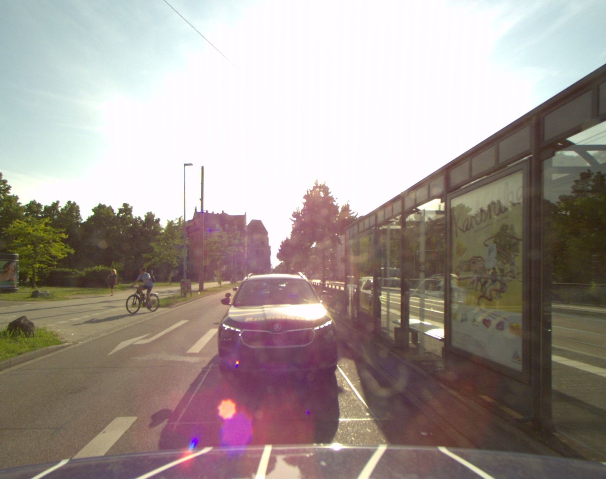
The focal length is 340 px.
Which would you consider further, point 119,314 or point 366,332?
point 119,314

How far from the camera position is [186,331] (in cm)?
961

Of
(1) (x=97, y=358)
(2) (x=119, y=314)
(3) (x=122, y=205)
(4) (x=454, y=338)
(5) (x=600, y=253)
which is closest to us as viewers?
(4) (x=454, y=338)

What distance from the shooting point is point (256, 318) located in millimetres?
5022

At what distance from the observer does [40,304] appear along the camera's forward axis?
1496 centimetres

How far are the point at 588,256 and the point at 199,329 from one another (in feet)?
87.2

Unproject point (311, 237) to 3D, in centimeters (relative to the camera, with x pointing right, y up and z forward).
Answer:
(34, 1, 1711)

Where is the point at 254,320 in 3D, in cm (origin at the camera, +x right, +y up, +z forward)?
(-75, -122, 488)

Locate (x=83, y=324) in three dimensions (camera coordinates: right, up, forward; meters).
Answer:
(-7.21, -2.77, 10.14)

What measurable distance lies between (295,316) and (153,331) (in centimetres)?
633

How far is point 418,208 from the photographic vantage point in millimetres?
5055

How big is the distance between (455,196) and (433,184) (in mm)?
479

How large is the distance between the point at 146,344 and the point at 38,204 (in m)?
46.2

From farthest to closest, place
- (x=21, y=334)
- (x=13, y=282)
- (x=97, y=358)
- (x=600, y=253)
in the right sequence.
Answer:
(x=600, y=253), (x=13, y=282), (x=21, y=334), (x=97, y=358)

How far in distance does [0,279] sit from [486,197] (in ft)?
86.0

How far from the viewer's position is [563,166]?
2.85m

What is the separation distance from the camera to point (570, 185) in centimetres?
440

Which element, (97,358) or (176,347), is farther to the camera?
(176,347)

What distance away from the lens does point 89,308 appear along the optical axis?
14035 mm

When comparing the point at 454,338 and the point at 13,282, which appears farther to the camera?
the point at 13,282

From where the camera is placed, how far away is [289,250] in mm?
34419

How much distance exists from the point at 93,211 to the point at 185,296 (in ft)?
131

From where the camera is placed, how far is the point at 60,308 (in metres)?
13.7
